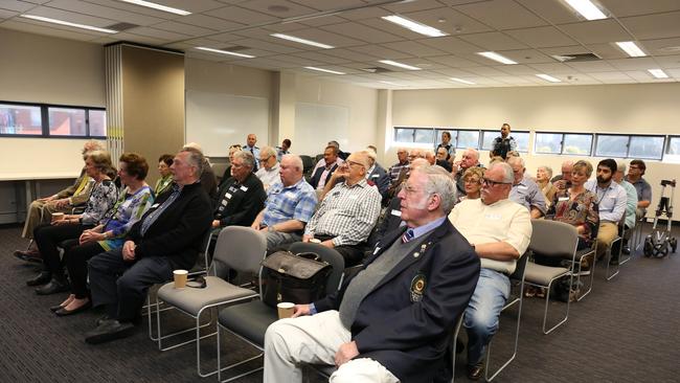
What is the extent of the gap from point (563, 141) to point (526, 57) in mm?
4463

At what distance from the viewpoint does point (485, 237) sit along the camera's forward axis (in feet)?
9.76

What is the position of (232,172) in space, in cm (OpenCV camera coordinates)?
(-104, -19, 426)

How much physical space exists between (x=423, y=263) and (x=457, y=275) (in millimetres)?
151

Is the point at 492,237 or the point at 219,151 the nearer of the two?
the point at 492,237

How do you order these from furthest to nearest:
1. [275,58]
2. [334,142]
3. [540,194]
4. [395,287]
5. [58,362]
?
[275,58], [334,142], [540,194], [58,362], [395,287]

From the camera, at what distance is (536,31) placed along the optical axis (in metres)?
5.42

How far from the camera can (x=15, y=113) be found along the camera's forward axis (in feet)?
22.5

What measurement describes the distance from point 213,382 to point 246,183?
1.97m

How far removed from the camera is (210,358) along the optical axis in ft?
9.53

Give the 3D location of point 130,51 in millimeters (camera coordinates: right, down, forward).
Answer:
(-3485, -2321, 7262)

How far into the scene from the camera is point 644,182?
6562 mm

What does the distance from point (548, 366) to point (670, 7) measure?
3.69 metres

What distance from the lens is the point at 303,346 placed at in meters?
1.96

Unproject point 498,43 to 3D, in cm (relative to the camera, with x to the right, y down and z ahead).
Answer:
(223, -209, 616)

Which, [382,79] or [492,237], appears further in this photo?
[382,79]

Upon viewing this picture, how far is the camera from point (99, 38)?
6.97 m

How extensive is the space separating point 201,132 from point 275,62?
216 centimetres

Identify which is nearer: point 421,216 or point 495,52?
point 421,216

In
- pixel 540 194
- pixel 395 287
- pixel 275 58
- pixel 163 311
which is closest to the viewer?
pixel 395 287

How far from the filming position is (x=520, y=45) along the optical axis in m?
6.25

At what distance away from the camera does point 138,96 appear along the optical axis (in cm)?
743

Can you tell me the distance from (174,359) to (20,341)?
1.14m
